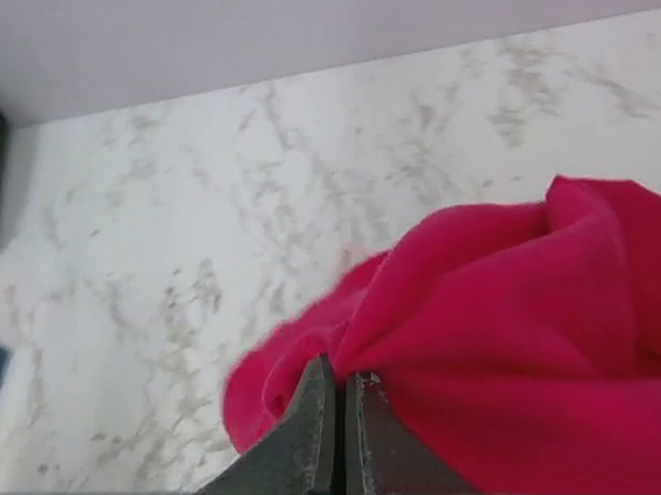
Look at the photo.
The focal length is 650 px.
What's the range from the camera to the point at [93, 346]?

63.7 cm.

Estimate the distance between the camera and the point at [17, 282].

71.0 cm.

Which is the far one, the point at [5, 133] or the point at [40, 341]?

The point at [5, 133].

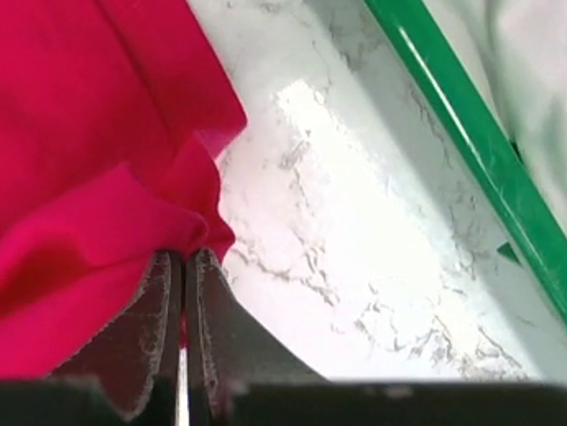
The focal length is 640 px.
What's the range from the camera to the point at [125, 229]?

16.5 cm.

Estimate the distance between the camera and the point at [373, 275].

24.4 cm.

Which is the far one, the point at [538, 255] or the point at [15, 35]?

The point at [15, 35].

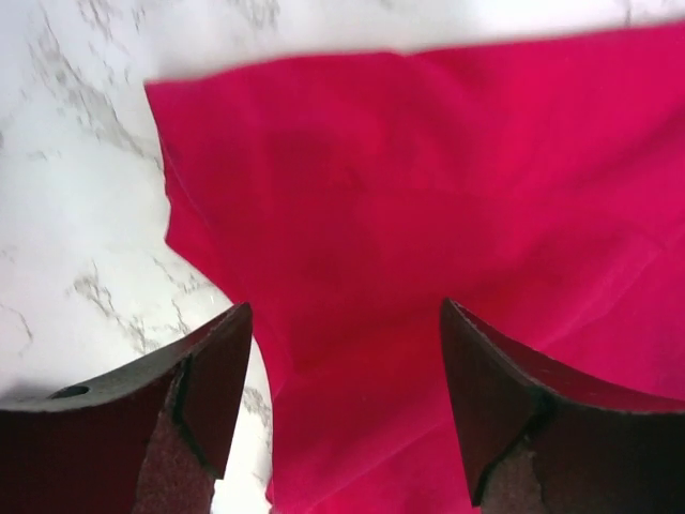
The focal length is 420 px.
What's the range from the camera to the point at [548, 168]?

19.1 cm.

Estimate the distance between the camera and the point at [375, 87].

17.9 cm.

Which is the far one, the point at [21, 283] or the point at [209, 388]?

The point at [21, 283].

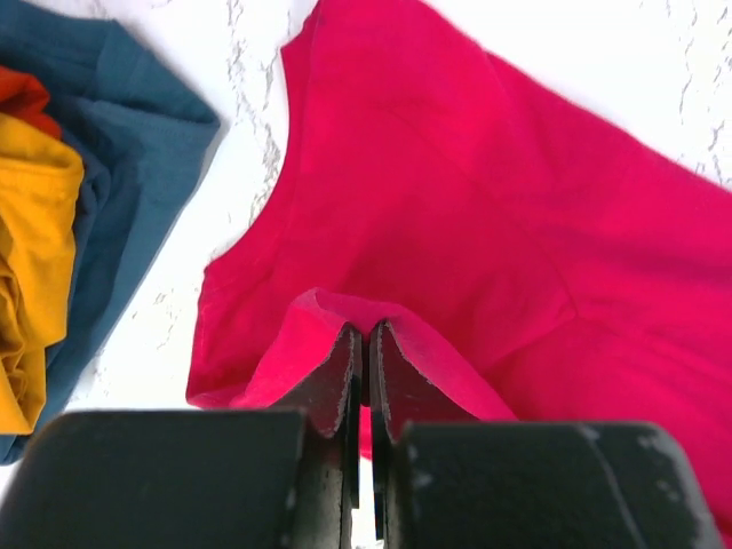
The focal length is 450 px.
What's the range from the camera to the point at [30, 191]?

21.7 cm.

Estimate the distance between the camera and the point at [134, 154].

26.2 cm.

